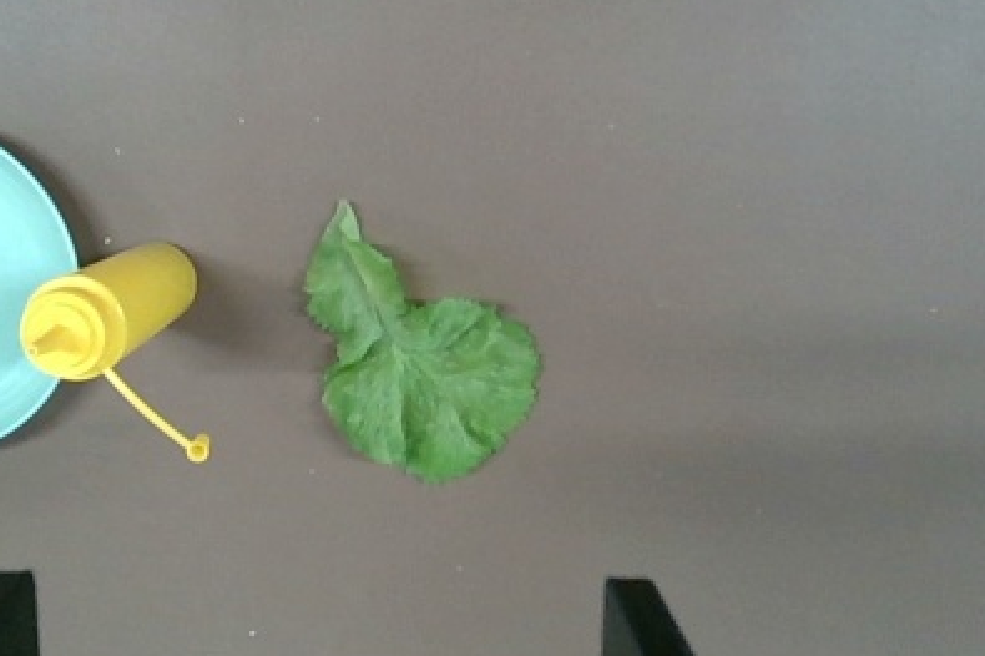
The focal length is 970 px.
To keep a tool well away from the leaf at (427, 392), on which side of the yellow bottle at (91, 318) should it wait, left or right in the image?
left
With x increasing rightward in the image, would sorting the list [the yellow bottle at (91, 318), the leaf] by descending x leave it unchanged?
no
